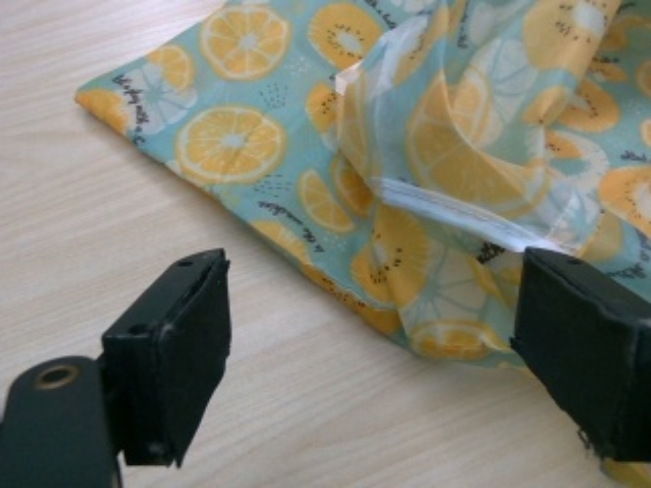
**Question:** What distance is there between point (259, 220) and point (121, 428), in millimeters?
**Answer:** 129 millimeters

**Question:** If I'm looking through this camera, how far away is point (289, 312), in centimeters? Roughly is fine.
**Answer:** 19 centimeters

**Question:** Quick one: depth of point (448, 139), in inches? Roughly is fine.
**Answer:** 5 inches

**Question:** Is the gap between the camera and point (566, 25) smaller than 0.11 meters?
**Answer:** nope

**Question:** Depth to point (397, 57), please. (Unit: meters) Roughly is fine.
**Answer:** 0.15 meters

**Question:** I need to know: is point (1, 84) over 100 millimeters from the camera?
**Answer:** yep

